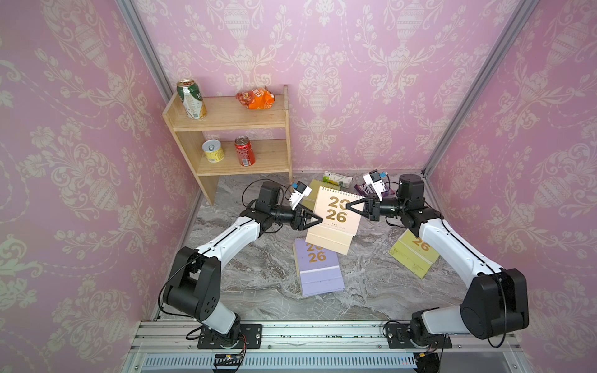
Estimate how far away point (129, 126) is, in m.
0.737
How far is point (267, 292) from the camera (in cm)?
85.1
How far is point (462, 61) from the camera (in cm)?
83.5
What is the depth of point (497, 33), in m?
0.766
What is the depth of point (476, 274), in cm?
44.4
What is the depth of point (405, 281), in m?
0.866
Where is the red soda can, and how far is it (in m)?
(245, 150), 0.883 m
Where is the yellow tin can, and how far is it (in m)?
(213, 149), 0.938 m
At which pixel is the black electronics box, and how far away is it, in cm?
(219, 359), 74.6 cm
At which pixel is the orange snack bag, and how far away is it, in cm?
(262, 98), 78.2 cm
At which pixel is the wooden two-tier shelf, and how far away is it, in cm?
(222, 114), 82.1 cm
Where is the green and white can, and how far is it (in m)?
(188, 91), 0.712 m
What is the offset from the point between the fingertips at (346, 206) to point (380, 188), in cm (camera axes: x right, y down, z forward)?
9.5, -5.5, -4.1
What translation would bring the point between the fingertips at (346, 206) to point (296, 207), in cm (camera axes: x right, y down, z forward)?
-16.2, 0.4, -1.0
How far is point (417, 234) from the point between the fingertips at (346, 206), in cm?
22.2
